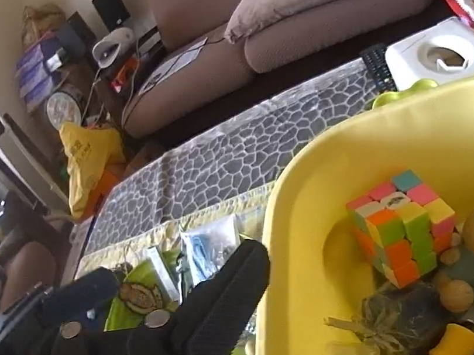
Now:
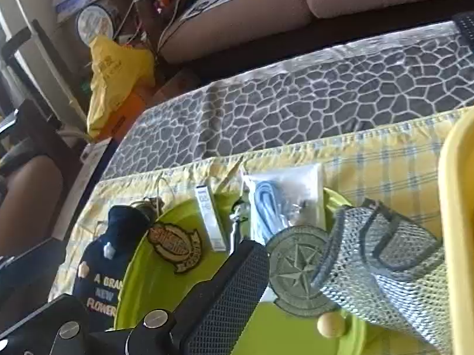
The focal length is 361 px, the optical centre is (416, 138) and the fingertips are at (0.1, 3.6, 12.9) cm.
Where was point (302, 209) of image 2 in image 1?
[226, 254]
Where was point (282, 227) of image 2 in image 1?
[212, 271]
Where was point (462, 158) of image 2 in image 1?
[285, 201]
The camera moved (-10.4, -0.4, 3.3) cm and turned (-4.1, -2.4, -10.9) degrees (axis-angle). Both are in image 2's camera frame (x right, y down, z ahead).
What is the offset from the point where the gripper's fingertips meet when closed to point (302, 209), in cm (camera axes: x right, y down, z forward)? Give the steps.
Same point in image 1: (226, 254)
Lens distortion: too large to triangulate
Depth by eye ≈ 32.2 cm
Right of the camera ≈ -10.7 cm
Down from the camera ≈ 6.7 cm
Offset = (right, down, depth) − fingertips = (-10.7, 6.7, 32.2) − (0.1, 3.6, 12.9) = (-10.8, 3.1, 19.3) cm
Between the fingers? no
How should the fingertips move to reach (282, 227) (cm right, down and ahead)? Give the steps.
Same point in image 1: (212, 271)
Lens distortion: too large to triangulate
Depth by eye ≈ 31.3 cm
Right of the camera ≈ -12.5 cm
Down from the camera ≈ 8.3 cm
Offset = (right, down, depth) − fingertips = (-12.5, 8.3, 31.3) − (0.1, 3.6, 12.9) = (-12.6, 4.7, 18.4) cm
Between the fingers? no
